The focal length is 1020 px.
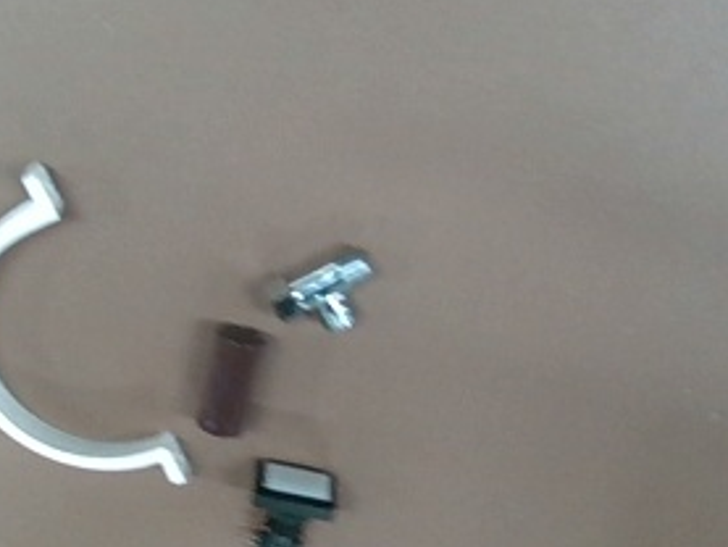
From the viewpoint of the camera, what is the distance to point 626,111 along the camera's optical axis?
580 mm

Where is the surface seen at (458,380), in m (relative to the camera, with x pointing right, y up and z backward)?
(0.058, -0.066, -0.620)

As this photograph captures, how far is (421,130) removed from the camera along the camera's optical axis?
0.575 m

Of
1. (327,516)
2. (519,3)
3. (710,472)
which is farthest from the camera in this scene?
(710,472)

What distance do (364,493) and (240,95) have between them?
10.05 inches

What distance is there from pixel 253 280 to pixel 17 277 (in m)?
0.134

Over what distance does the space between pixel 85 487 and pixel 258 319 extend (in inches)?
6.09

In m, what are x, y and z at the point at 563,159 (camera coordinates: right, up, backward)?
(0.113, 0.064, -0.585)

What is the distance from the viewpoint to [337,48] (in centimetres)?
55.9

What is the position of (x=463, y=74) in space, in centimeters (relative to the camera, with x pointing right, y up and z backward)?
(5.5, 10.7, -56.8)

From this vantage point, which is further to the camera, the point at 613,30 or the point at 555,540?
the point at 555,540

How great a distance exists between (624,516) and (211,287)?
0.306 m

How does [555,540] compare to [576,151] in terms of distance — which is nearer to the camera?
[576,151]

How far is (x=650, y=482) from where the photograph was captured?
65.0 cm

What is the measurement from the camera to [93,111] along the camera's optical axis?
1.833 feet

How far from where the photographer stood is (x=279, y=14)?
55.2 cm

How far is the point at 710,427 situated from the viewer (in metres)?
0.642

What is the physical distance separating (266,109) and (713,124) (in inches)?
9.93

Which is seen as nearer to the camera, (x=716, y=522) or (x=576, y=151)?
(x=576, y=151)

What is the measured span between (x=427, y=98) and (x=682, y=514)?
321mm

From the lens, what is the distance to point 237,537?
25.20 inches

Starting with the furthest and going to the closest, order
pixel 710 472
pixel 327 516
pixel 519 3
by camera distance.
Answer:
pixel 710 472
pixel 327 516
pixel 519 3

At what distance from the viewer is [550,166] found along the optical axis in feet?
1.923
